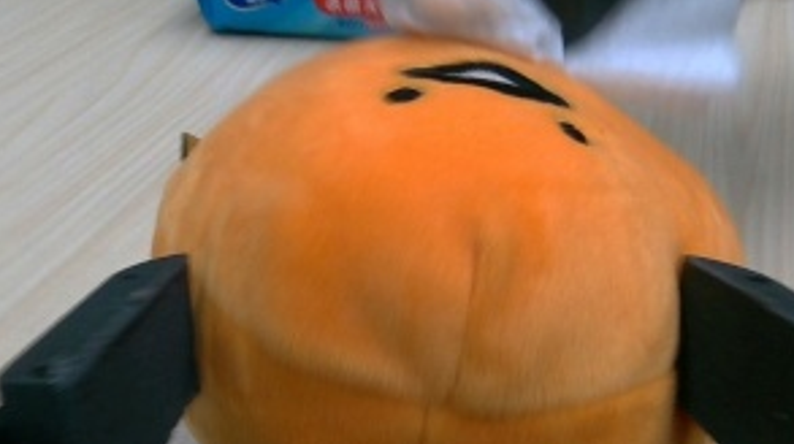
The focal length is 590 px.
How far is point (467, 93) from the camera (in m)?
0.091
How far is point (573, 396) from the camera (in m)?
0.078
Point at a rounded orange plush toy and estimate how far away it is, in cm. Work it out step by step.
Location: (437, 226)
Opposite edges: (193, 303), (678, 303)
Apparent span = 678 - 193 = 485 px
Actual span ≈ 7.1 cm
Depth = focal length * actual span / apparent span = 590 * 7.1 / 485 = 8.6 cm
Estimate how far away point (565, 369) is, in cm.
8.0
